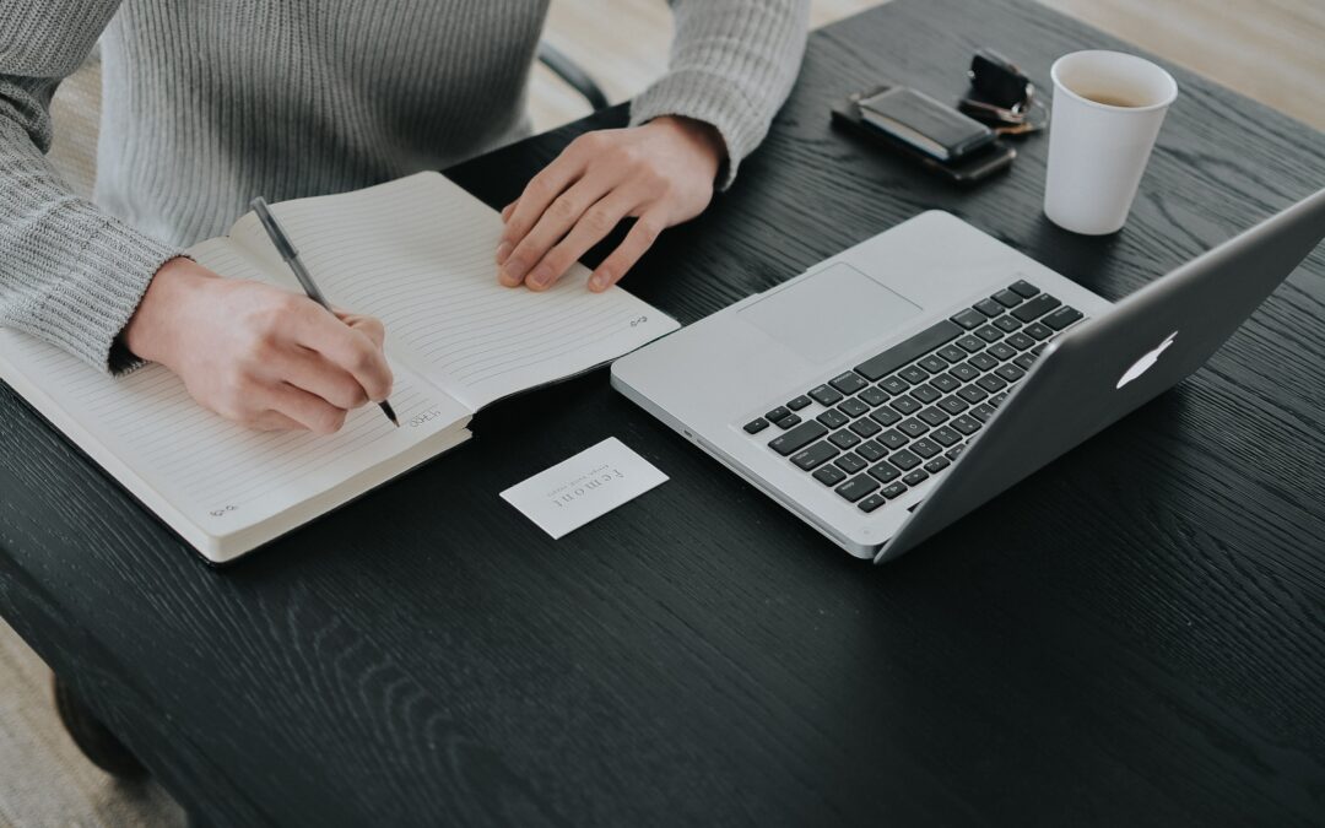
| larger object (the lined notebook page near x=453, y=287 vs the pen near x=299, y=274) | lined notebook page |
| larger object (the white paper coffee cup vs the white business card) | white paper coffee cup |
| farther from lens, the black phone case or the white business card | black phone case |
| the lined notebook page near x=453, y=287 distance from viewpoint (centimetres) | 128 |
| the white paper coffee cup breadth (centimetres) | 7 |
